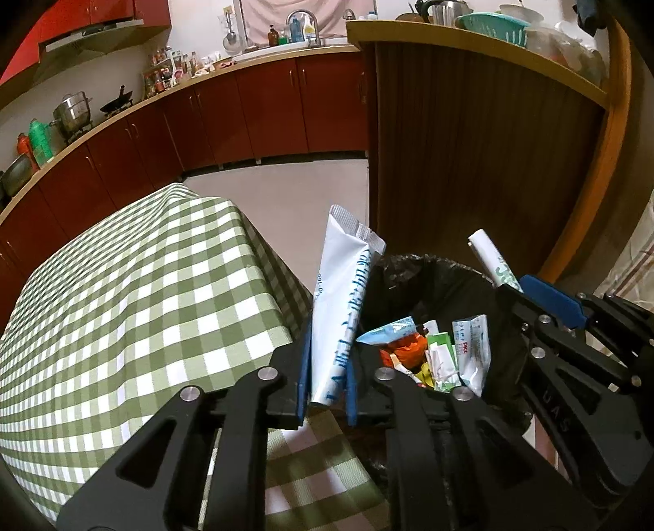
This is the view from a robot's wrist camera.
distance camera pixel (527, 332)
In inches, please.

3.4 in.

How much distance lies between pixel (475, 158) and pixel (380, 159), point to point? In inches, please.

7.7 in.

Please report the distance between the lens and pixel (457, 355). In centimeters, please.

23.1 cm.

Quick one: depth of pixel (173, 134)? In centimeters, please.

144.3 cm.

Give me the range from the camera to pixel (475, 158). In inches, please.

15.9 in.

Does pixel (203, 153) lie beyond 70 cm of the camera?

Yep.

